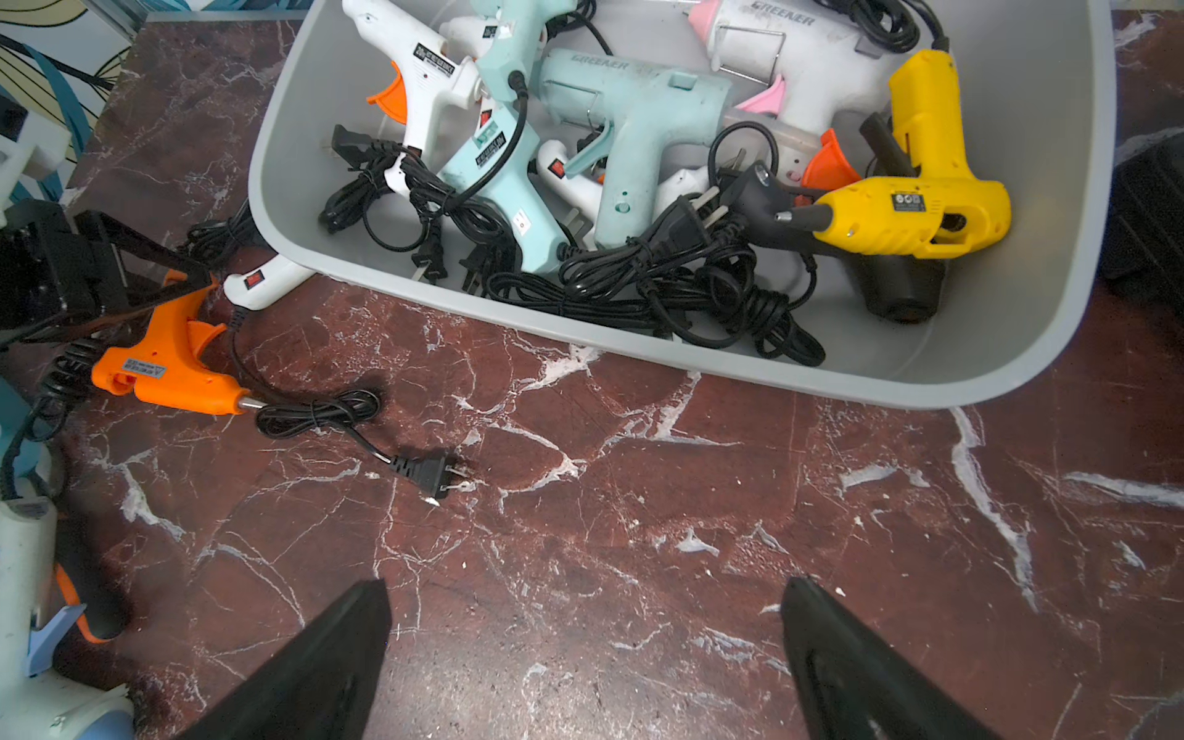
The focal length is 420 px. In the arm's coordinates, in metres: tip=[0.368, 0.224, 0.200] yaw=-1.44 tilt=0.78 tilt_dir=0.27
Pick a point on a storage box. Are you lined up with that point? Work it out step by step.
Storage box: at (1033, 52)
Going straight down, the gripper lands at: (621, 541)
Offset right in the image ≈ 0.241 m
Offset up in the image ≈ 0.251 m
Image right, in the arm's axes = (cos(yaw), sin(yaw)) = (cos(-1.44), sin(-1.44)) = (0.130, -0.991)
Image up, in the arm's axes = (-sin(yaw), cos(yaw)) = (0.991, 0.130)
Move = offset right × image right + offset up × image up = 0.241 × (0.130, -0.991) + 0.251 × (0.991, 0.130) = (0.280, -0.206) m
Goal = tip + move = (0.368, 0.224) + (0.280, -0.206) = (0.648, 0.018) m
Distance to move = √(0.280² + (-0.206)²) = 0.348 m
Lined up (within 0.02 m)? 0.348 ≥ 0.02, so no
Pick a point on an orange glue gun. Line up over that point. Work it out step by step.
Orange glue gun: at (158, 368)
Going straight down, the gripper lands at: (621, 541)
Offset right in the image ≈ -0.350 m
Offset up in the image ≈ 0.108 m
Image right, in the arm's axes = (cos(yaw), sin(yaw)) = (cos(-1.44), sin(-1.44)) = (0.130, -0.991)
Image up, in the arm's axes = (-sin(yaw), cos(yaw)) = (0.991, 0.130)
Move = offset right × image right + offset up × image up = -0.350 × (0.130, -0.991) + 0.108 × (0.991, 0.130) = (0.062, 0.361) m
Goal = tip + move = (0.368, 0.224) + (0.062, 0.361) = (0.430, 0.585) m
Distance to move = √(0.062² + 0.361²) = 0.366 m
Already lined up (within 0.02 m)? 0.366 ≥ 0.02, so no
